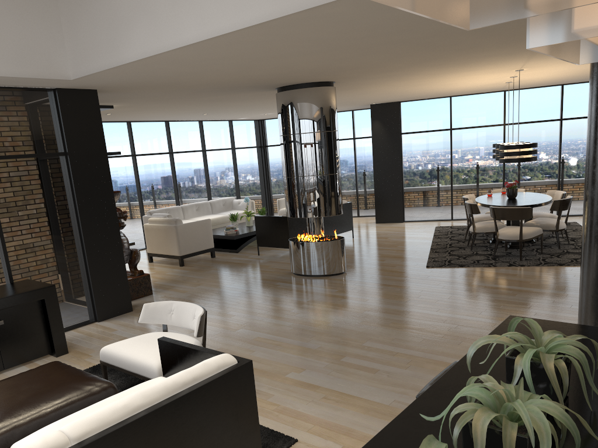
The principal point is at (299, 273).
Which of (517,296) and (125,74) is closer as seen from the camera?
(125,74)

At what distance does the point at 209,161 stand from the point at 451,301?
835 cm

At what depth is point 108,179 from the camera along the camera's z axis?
626 cm

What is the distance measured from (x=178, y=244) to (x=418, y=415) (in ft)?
26.5

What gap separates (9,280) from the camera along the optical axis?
5532 millimetres

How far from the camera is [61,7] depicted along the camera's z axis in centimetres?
507

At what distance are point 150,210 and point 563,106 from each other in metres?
8.96

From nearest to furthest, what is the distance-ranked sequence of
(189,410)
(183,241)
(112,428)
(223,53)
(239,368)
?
(112,428) < (189,410) < (239,368) < (223,53) < (183,241)

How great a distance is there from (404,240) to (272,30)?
661 cm

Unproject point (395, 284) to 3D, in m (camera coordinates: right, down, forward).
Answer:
(1.29, 0.15, 6.93)

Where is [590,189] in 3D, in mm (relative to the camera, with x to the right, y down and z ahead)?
(1617, -463, 2858)

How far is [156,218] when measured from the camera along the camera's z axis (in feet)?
31.2

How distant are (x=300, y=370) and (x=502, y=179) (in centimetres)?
872

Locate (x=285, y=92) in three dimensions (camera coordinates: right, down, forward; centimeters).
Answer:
(-18, -252, 718)

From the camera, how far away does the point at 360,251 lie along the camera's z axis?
9301mm

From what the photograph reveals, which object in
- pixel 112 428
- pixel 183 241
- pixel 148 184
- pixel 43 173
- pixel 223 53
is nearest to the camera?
pixel 112 428

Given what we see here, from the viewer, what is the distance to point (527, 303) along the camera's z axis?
5736 mm

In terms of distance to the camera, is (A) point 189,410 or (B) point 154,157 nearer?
(A) point 189,410

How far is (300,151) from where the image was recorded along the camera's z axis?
728 cm

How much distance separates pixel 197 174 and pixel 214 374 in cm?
1035

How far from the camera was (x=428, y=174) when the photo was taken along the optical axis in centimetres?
1181

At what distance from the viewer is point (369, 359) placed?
4.59m

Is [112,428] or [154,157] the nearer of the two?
[112,428]
